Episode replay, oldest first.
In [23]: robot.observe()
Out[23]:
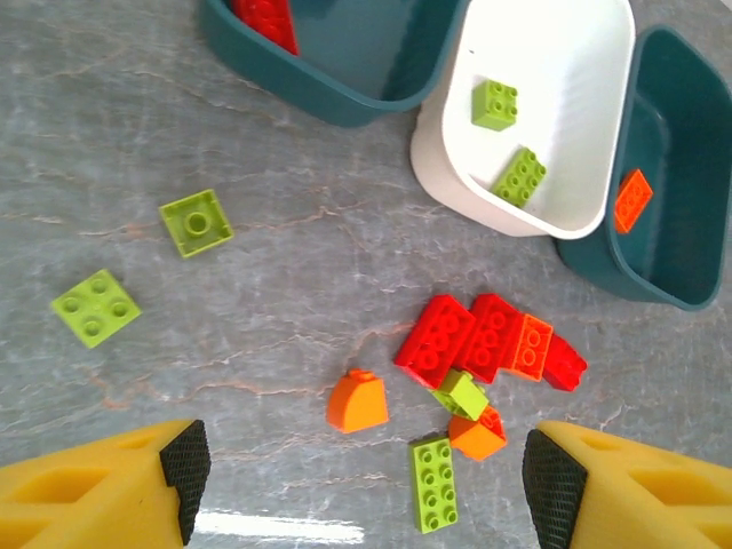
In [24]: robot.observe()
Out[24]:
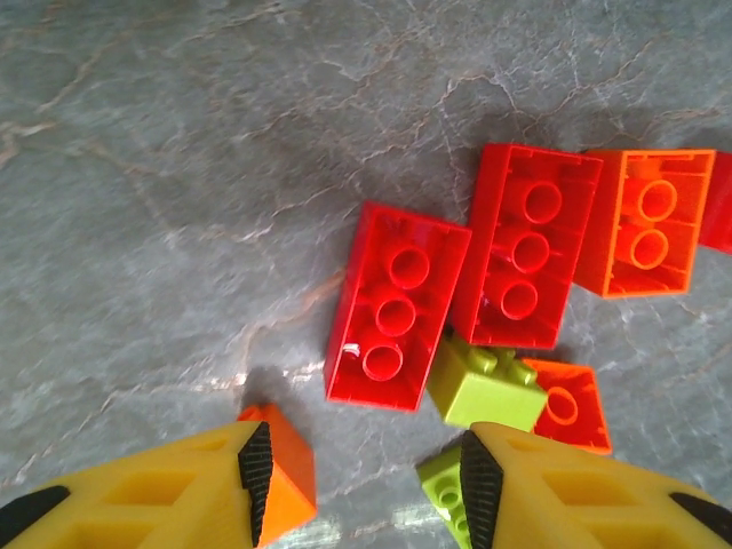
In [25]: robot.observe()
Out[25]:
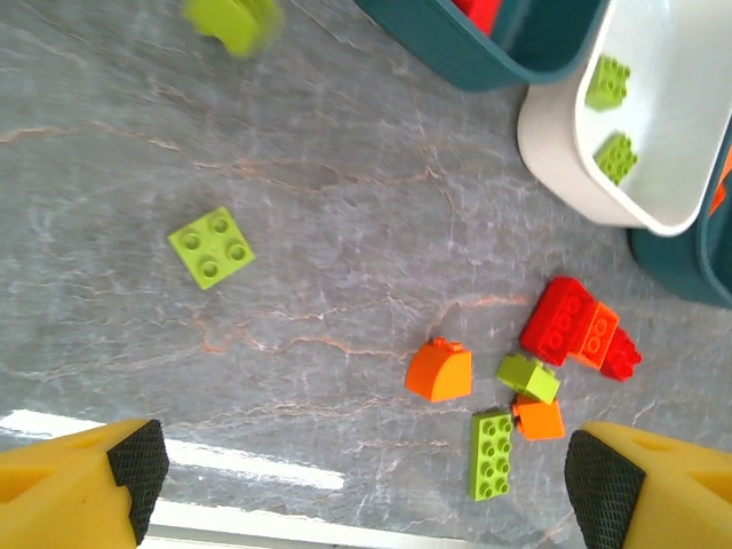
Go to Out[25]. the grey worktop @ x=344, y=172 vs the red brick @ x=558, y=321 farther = red brick
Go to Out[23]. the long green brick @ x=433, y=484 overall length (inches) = 2.5
